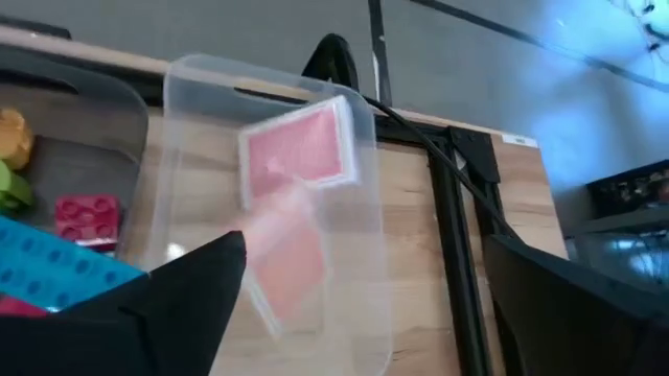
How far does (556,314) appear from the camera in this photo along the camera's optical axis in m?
0.077

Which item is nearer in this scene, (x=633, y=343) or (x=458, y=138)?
(x=633, y=343)

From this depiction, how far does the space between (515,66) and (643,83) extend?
1530 millimetres

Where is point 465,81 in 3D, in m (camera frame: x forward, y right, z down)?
(1.816, 0.699, -0.575)

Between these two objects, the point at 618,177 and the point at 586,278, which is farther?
the point at 618,177

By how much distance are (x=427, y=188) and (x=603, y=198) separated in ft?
6.719

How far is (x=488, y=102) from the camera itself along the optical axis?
1.837 metres

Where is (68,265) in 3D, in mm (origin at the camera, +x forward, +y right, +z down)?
(171, -135, 39)

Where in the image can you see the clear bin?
(209,94)

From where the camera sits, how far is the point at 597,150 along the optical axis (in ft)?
6.953

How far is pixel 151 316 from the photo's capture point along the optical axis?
6.1 cm

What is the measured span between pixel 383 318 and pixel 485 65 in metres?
2.007

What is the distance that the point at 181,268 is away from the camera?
7.8cm

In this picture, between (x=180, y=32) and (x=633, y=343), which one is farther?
(x=180, y=32)

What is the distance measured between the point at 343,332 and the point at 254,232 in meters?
0.113

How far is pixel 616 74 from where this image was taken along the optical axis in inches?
101.38

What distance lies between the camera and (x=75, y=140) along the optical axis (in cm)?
24.0

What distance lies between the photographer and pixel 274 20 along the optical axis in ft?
4.704
